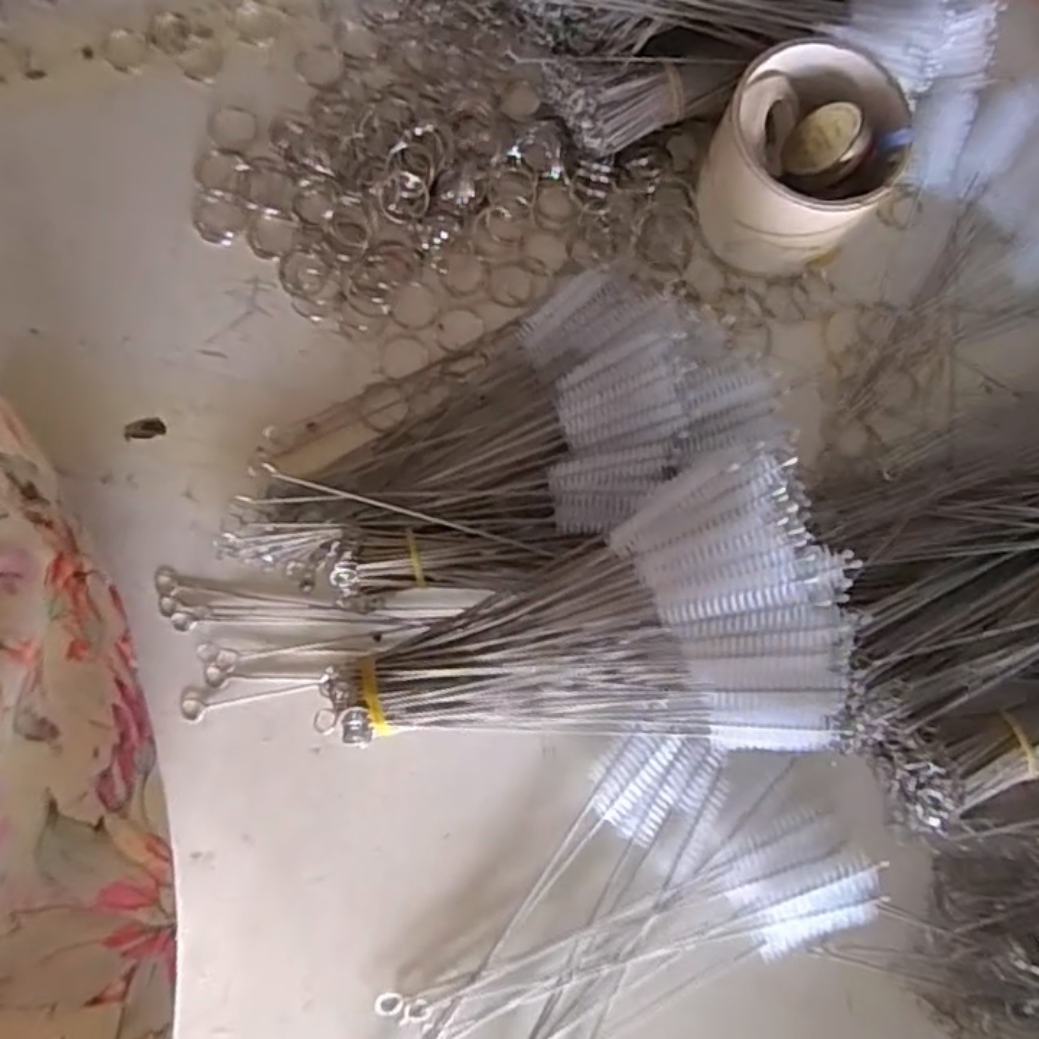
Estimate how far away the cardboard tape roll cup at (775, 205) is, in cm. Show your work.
Endpoints: (797, 40), (797, 273)
True size ~ 11.1 cm
Size in pixels = 273 - 40 = 233 px
Focal length ~ 820 px
Distance = focal length * true size / size in pixels = 820 * 11.1 / 233 = 39.1 cm
